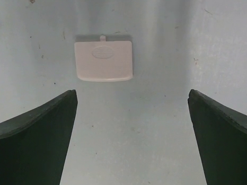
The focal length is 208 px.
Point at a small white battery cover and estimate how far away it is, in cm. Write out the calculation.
Pixel: (104, 61)
Opposite edges: (75, 58), (132, 58)
Span in pixels = 132 - 75 = 57 px
Actual span ~ 5.0 cm
Depth = focal length * actual span / span in pixels = 208 * 5.0 / 57 = 18.2 cm
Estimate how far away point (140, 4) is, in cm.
16.3
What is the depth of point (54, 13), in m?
0.171
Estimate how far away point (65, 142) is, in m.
0.127
